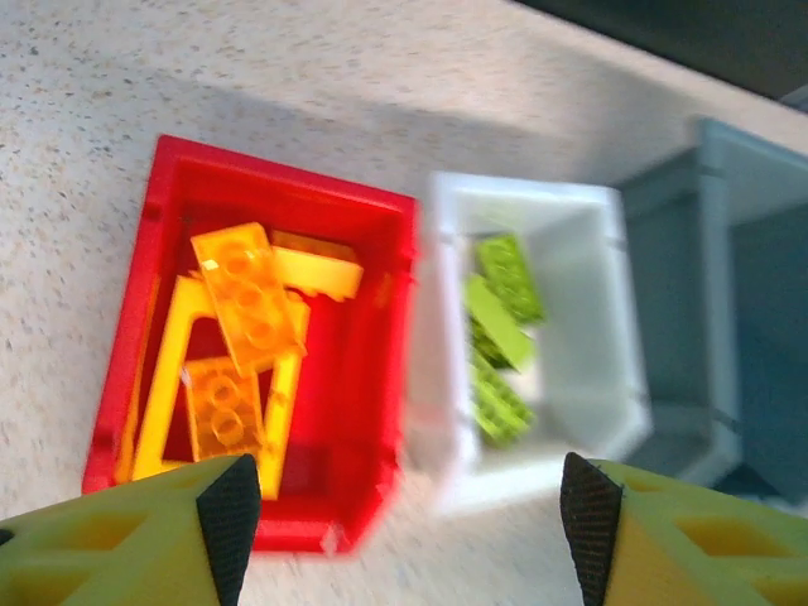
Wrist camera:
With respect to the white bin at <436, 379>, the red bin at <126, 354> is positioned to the left in the frame.
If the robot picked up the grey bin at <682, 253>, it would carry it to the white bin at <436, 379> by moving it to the left in the frame.
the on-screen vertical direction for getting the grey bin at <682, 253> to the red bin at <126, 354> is down
